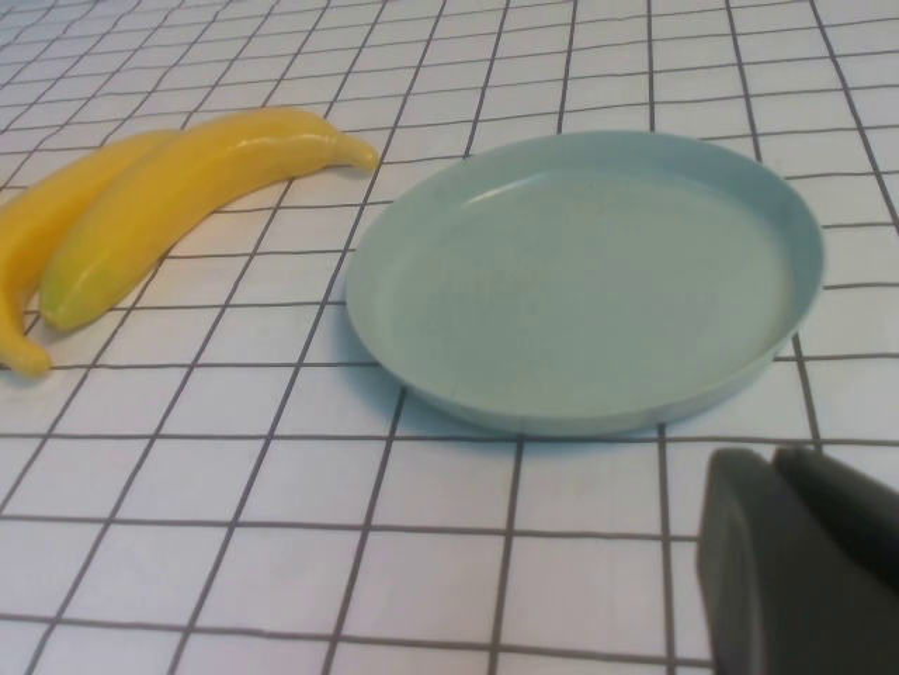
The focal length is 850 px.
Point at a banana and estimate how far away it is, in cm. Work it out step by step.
Pixel: (229, 155)
Edges: (43, 277), (327, 123)
Apparent size = sqrt((327 - 43)**2 + (277 - 123)**2) = 323 px
Physical size ~ 16.7 cm
Distance from the camera = focal length * physical size / apparent size = 850 * 16.7 / 323 = 43.9 cm
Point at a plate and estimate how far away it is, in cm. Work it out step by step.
Pixel: (594, 281)
Edges: (349, 284), (821, 284)
Apparent size = 821 - 349 = 472 px
Physical size ~ 19.0 cm
Distance from the camera = focal length * physical size / apparent size = 850 * 19.0 / 472 = 34.2 cm
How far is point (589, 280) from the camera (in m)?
0.364
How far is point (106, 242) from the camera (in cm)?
39.5
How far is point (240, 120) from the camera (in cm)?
44.7
